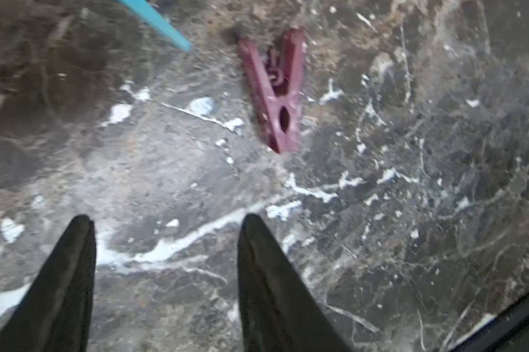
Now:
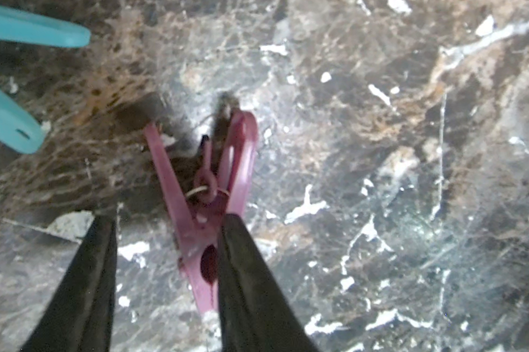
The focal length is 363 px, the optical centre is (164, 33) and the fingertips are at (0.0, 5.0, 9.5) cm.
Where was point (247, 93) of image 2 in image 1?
[291, 20]
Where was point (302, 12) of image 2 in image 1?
out of view
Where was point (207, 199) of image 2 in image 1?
[276, 83]
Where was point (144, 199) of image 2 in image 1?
[238, 89]
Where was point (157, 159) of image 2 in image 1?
[250, 55]
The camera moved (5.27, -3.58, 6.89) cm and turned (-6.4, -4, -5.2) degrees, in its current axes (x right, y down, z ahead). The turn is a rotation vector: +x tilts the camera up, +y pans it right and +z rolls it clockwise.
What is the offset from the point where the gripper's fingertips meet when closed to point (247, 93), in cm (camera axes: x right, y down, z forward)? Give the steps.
Same point in image 1: (291, 20)
Lens distortion: small
With the camera's turn undone = (291, 20) rotated by (6.4, 4, 5.2) degrees = (324, -9)
Parallax in y = -9 - 93 = -102 px
Pixels from centre = -9 - 33 = -42 px
Depth = (focal length * move down - pixels from centre * move ahead) / parallax = (363 * (-3.58) - (-42) * 6.89) / (-102) = (-1299.54 - (-289.38)) / (-102) = -1010.16 / (-102) = 9.9 cm
Right of the camera = (x - centre x) * depth / focal length = (247 - 164) * 9.9 / 363 = 2.3 cm
Down from the camera = (y - centre y) * depth / focal length = (93 - 33) * 9.9 / 363 = 1.6 cm
Offset = (right, down, depth) - fingertips = (2.3, 1.6, 9.9) - (0.0, 5.0, 9.5) = (2.3, -3.4, 0.4) cm
Is that point where the fingertips would close? no
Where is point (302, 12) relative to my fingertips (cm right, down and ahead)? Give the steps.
Same point in image 1: out of view, so can't triangulate
Depth ≈ 10.4 cm
Right of the camera = (x - centre x) * depth / focal length = (302 - 164) * 10.4 / 363 = 4.0 cm
Down from the camera = (y - centre y) * depth / focal length = (12 - 33) * 10.4 / 363 = -0.6 cm
Offset = (right, down, depth) - fingertips = (4.0, -0.6, 10.4) - (0.0, 5.0, 9.5) = (4.0, -5.6, 0.9) cm
Is that point where the fingertips would close? no
